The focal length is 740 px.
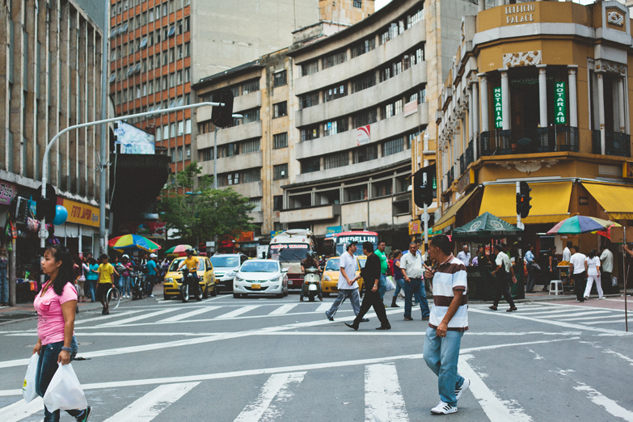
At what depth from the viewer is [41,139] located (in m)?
30.4

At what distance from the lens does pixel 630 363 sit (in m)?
10.1

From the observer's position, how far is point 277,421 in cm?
678

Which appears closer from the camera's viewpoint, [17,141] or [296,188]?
[17,141]

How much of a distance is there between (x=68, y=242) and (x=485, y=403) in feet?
102

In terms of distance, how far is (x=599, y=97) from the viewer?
101 ft

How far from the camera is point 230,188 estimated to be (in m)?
65.0

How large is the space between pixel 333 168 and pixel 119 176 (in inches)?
1014

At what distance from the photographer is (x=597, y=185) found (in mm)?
29837

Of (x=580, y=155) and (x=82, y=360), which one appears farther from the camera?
(x=580, y=155)

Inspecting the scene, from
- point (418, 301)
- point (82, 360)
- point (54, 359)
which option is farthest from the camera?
point (418, 301)

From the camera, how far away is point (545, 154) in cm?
2952

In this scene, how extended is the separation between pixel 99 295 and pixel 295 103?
53720 mm

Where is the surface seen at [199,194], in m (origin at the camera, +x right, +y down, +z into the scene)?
(-10.06, -1.42, 63.43)

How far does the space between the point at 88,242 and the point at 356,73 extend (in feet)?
108

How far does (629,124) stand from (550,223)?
6414 millimetres

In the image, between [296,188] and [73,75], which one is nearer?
[73,75]

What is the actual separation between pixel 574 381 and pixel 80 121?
32.8 metres

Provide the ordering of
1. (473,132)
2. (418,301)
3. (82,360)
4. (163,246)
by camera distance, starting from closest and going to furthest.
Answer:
(82,360), (418,301), (473,132), (163,246)

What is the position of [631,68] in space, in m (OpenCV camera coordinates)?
(13.76, -6.23, 32.44)

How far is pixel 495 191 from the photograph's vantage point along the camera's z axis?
99.5ft

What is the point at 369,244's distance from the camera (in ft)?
47.2

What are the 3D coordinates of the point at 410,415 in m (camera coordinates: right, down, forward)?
(0.89, 1.93, 6.99)
